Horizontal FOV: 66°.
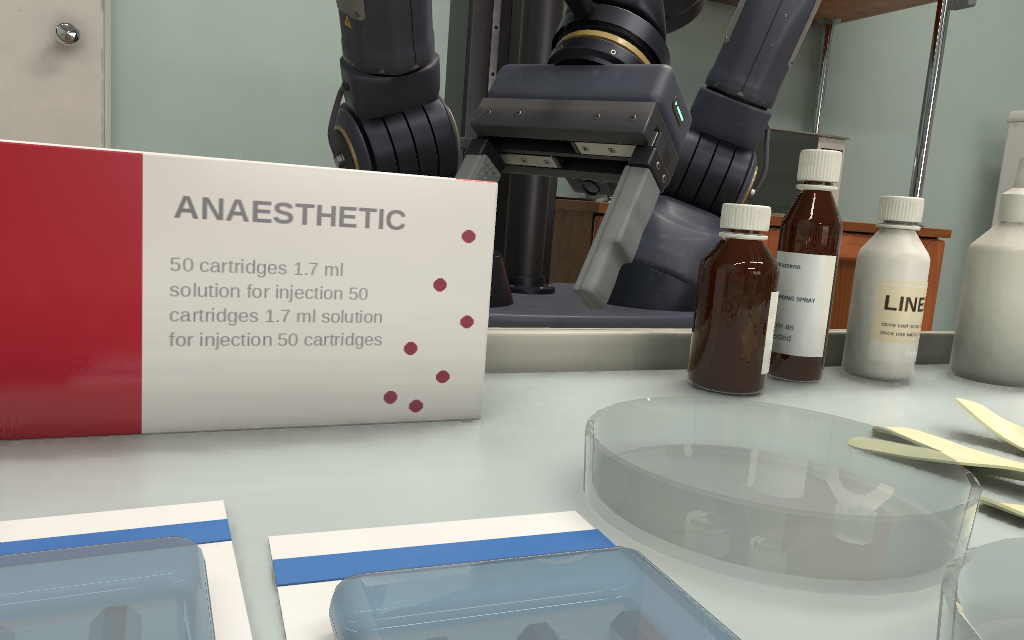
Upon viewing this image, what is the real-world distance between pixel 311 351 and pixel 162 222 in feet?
0.178

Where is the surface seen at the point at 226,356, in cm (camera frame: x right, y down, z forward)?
(-8.2, 1.0, 22.4)

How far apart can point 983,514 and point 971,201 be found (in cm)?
234.1

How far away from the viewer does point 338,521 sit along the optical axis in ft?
0.567

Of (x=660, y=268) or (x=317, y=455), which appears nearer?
(x=317, y=455)

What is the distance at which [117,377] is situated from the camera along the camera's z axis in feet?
0.702

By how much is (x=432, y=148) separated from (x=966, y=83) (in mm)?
1907

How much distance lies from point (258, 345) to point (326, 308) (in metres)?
0.022

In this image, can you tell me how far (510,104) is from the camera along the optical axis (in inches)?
17.51

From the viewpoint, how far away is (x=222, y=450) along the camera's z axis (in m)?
0.212

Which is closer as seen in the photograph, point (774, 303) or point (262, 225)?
point (262, 225)

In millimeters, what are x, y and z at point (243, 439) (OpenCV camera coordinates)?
(-76, 34, 222)

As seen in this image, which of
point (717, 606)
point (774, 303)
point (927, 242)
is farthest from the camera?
point (927, 242)

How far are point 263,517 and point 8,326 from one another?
9.1 centimetres

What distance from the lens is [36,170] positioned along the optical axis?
199 millimetres

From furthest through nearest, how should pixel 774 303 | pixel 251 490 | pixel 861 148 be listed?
pixel 861 148, pixel 774 303, pixel 251 490

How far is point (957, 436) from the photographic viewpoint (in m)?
0.285

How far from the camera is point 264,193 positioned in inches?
8.70

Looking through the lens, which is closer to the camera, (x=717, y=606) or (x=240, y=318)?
(x=717, y=606)

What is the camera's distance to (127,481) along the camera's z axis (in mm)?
186

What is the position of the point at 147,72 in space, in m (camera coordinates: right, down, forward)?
(-0.628, -0.426, 1.350)

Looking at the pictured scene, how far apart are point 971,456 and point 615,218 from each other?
0.627 feet

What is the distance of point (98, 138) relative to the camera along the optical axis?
1208mm
